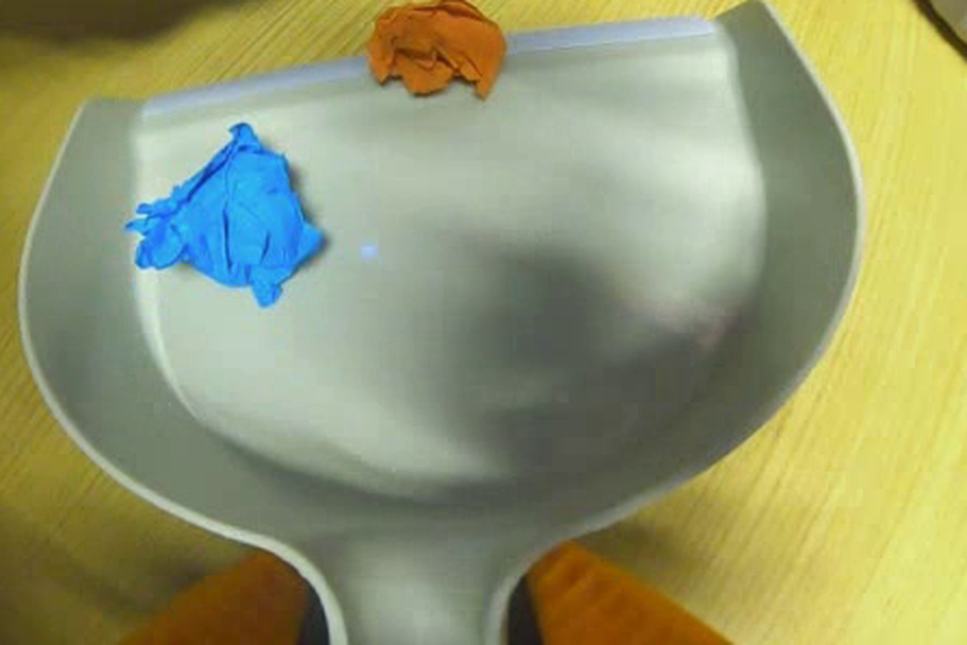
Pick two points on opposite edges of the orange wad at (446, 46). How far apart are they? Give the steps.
Real size ≈ 3.7 cm
Opposite edges: (366, 44), (505, 49)
Size in the image = sqrt((505 - 366)^2 + (49 - 44)^2) = 139 px
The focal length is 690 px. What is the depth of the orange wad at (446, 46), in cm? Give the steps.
Depth = focal length * real size / size in the image = 690 * 3.7 / 139 = 18.4 cm
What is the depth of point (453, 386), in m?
0.149
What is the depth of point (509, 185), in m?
0.168
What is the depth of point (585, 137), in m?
0.167
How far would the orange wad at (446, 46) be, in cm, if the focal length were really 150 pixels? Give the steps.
Depth = focal length * real size / size in the image = 150 * 3.7 / 139 = 4.0 cm
